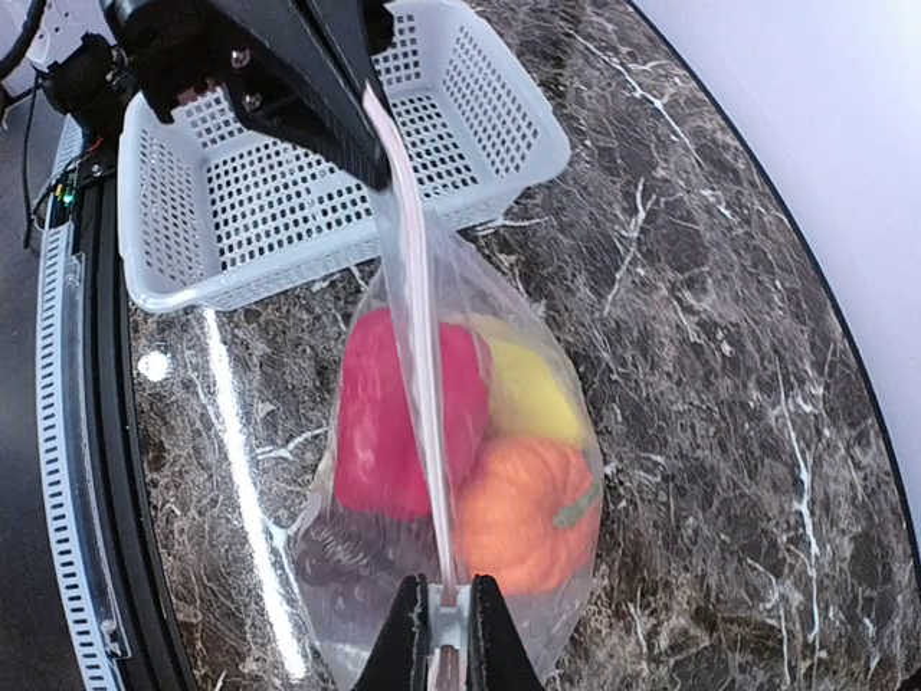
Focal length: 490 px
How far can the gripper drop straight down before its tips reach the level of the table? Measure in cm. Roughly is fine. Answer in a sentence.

The tips are 28 cm up.

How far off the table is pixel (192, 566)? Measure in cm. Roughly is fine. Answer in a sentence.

Its height is 0 cm.

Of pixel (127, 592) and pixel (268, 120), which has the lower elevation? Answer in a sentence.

It's pixel (127, 592).

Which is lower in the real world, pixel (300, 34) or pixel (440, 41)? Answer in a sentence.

It's pixel (440, 41).

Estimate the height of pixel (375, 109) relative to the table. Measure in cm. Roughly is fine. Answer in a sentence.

Its height is 29 cm.

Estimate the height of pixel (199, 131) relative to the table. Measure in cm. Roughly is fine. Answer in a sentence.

It's 4 cm up.

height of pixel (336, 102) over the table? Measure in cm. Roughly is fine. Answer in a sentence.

Its height is 29 cm.

